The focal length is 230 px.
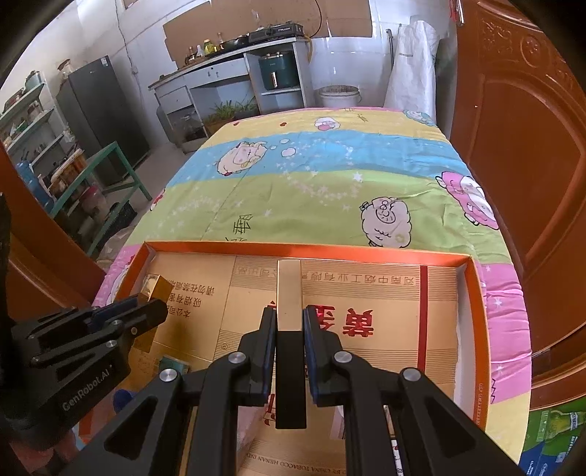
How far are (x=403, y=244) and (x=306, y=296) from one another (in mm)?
98

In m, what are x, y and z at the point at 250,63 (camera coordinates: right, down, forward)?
(-0.260, -1.245, 1.045)

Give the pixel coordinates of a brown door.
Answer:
[531, 183]

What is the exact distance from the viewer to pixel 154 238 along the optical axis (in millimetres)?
256

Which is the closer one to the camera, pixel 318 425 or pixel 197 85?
pixel 318 425

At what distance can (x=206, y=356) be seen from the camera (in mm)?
148

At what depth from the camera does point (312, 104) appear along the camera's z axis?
129.8cm

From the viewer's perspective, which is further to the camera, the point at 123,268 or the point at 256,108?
the point at 256,108

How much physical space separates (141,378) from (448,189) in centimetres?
37.3

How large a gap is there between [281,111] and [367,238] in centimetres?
165.7

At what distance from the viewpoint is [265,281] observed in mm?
170

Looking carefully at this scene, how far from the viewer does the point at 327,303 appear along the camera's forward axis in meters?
0.153

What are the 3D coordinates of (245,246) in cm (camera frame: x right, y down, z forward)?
(-3.6, -0.7, 17.5)

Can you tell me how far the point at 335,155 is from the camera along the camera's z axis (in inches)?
11.04

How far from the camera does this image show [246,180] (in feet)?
0.928

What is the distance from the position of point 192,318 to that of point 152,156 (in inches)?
101.95

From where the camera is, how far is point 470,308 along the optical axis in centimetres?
11.7

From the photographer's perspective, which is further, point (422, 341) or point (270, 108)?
point (270, 108)
